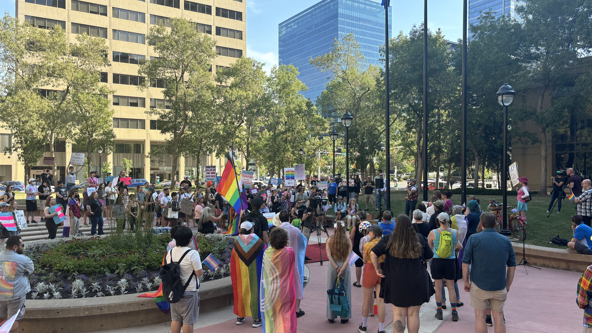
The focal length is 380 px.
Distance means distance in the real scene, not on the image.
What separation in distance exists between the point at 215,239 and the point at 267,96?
94.1ft

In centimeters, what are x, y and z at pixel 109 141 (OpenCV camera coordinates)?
(-1842, -249, 3791)

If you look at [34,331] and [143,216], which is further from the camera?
[143,216]

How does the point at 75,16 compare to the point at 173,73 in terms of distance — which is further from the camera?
the point at 75,16

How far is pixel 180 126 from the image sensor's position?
123 feet

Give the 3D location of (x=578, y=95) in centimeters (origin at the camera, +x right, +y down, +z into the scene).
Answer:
(1816, -453, 2458)

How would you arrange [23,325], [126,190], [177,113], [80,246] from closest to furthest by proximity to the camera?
[23,325], [80,246], [126,190], [177,113]

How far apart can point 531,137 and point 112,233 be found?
28.3 meters

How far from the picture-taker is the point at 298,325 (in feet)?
20.1

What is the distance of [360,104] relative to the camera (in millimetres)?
37219

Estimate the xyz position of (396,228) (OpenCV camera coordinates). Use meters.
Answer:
(1.25, 0.78, 4.77)

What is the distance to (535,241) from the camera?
1147 centimetres

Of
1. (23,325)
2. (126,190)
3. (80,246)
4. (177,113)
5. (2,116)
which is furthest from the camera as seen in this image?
(177,113)

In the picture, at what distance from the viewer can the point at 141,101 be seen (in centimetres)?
5409

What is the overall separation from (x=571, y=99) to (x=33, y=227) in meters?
30.3

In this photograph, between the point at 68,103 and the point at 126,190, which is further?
the point at 68,103

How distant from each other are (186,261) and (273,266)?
1.17 meters

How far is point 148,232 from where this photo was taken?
909 centimetres

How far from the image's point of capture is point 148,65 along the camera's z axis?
34.1 m

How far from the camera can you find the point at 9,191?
43.4ft

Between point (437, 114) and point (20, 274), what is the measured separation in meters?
32.1

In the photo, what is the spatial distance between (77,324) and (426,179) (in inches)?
445

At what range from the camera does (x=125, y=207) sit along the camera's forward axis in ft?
30.2
